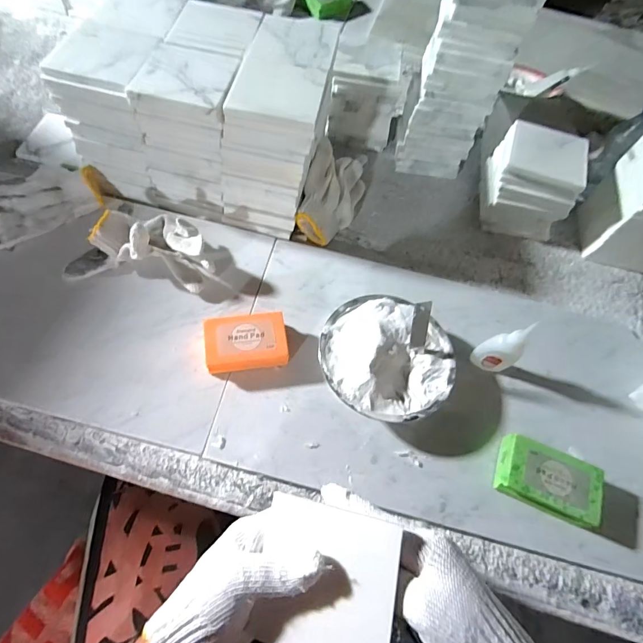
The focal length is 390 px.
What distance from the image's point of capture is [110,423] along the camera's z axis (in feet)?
1.35

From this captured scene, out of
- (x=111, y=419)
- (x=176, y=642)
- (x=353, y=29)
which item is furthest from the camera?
(x=353, y=29)

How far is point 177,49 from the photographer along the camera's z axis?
44.4 centimetres

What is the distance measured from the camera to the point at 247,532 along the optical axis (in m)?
0.31

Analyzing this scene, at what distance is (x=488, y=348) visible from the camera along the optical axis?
0.47 metres

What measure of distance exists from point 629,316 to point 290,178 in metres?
0.51

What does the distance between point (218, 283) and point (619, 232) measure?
0.55m

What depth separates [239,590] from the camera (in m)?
0.27

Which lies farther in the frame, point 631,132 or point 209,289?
point 631,132

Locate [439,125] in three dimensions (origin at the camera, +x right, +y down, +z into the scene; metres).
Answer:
(0.177, -0.300, 0.611)

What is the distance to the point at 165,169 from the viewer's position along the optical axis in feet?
1.65

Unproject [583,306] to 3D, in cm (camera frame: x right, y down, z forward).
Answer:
(36.5, -2.2, 57.9)

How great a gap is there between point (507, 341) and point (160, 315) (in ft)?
1.34

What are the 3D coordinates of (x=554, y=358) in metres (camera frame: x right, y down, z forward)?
(0.300, 0.048, 0.533)

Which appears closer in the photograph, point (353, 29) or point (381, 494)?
point (381, 494)

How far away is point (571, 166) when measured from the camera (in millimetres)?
538

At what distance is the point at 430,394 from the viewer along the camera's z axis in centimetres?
43.7

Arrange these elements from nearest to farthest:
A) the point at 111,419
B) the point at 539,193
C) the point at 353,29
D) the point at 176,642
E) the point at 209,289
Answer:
the point at 176,642 < the point at 111,419 < the point at 209,289 < the point at 539,193 < the point at 353,29

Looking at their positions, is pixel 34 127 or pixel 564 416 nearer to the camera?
pixel 564 416

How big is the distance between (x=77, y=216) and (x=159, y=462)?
0.35 meters

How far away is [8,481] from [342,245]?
117.4cm

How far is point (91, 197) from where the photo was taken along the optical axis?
520 mm

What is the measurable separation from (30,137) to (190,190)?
30.3 centimetres
